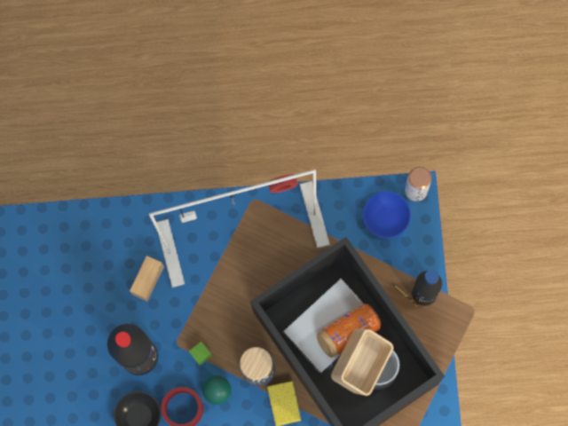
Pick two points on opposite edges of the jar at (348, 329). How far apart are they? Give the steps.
Actual size: about 14.5 cm
Endpoints: (321, 347), (375, 313)
Apparent size = sqrt((375 - 321)^2 + (347 - 313)^2) = 64 px
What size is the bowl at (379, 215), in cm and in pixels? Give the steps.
Actual size: about 11.0 cm
Endpoints: (363, 215), (410, 215)
Apparent size = 410 - 363 = 47 px
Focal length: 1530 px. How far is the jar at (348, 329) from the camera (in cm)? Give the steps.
Depth = focal length * actual size / apparent size = 1530 * 14.5 / 64 = 346.6 cm
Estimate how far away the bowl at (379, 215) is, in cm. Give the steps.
Depth = focal length * actual size / apparent size = 1530 * 11.0 / 47 = 358.1 cm
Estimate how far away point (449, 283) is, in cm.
428.6
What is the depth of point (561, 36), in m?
4.43
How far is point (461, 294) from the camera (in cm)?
427.8
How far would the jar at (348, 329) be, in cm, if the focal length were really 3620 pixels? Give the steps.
Depth = focal length * actual size / apparent size = 3620 * 14.5 / 64 = 820.2 cm
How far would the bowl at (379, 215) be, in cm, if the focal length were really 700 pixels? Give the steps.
Depth = focal length * actual size / apparent size = 700 * 11.0 / 47 = 163.8 cm
